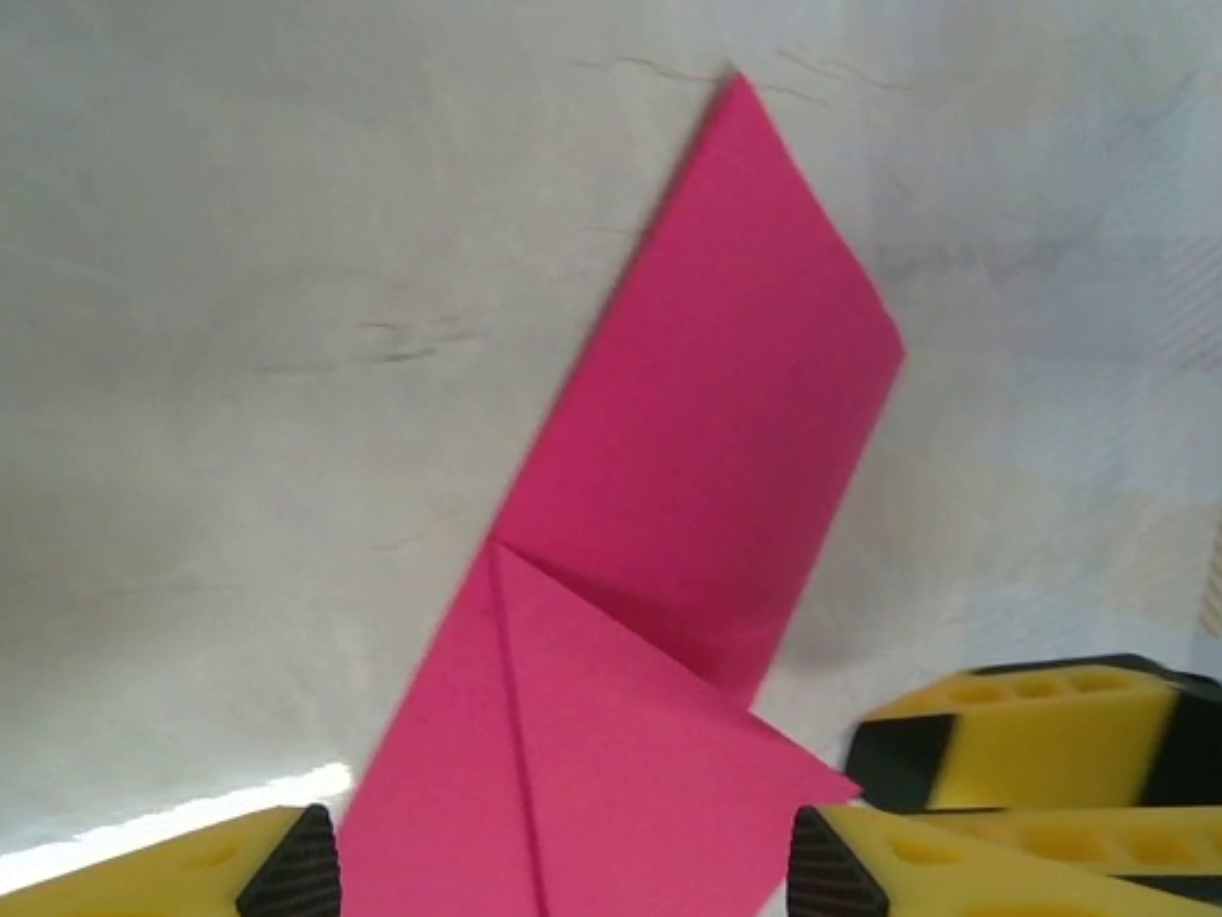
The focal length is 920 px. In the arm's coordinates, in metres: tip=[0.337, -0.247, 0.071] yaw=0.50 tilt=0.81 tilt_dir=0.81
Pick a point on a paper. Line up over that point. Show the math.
Paper: at (563, 831)
Spot straight below the gripper: (296, 700)
Error right in the image ≈ 0.052 m
Error up in the image ≈ -0.044 m
Image right, in the arm's axes = (cos(yaw), sin(yaw)) = (cos(0.50), sin(0.50)) = (0.878, 0.479)
Image up, in the arm's axes = (-sin(yaw), cos(yaw)) = (-0.479, 0.878)
Move = error right · image right + error up · image up = 0.052 · (0.878, 0.479) + (-0.044) · (-0.479, 0.878) = (0.067, -0.014) m
Goal = tip + move = (0.337, -0.247) + (0.067, -0.014) = (0.404, -0.261) m
Distance to move = √(0.067² + (-0.014)²) = 0.068 m
Lined up to begin with (within 0.02 m)? 0.068 ≥ 0.02, so no
